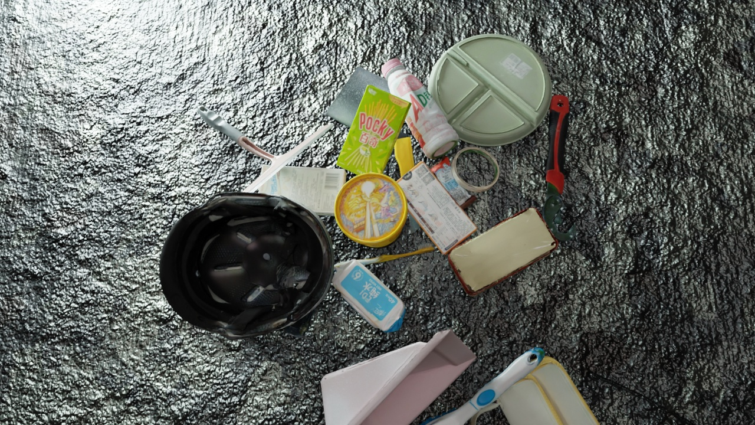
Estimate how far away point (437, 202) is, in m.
0.93
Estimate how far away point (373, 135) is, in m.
0.96
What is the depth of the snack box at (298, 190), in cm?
99.3
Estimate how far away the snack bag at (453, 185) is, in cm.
96.5
